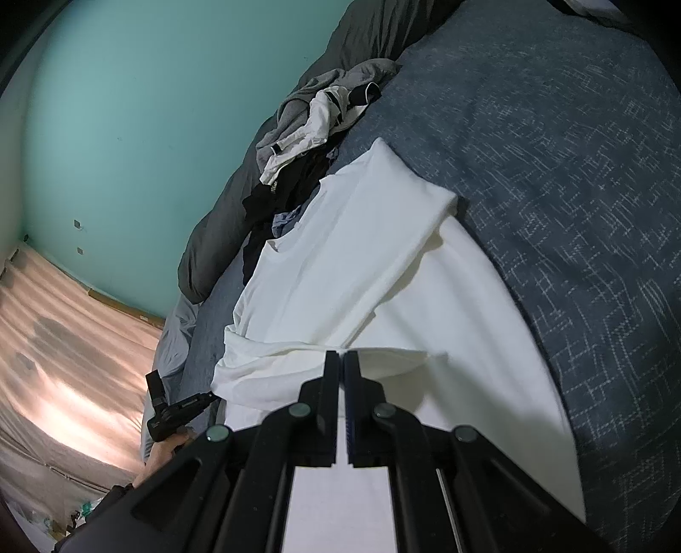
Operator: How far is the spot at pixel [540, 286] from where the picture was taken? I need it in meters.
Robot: approx. 0.108 meters
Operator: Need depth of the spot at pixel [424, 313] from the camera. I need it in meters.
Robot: approx. 0.163 meters
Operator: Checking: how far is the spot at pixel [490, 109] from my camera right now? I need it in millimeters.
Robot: approx. 175 millimeters
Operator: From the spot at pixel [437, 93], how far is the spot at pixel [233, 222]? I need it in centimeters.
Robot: approx. 79.0 centimeters
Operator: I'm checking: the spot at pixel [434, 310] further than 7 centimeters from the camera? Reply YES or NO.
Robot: YES
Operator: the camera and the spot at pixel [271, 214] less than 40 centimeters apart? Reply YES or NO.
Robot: NO
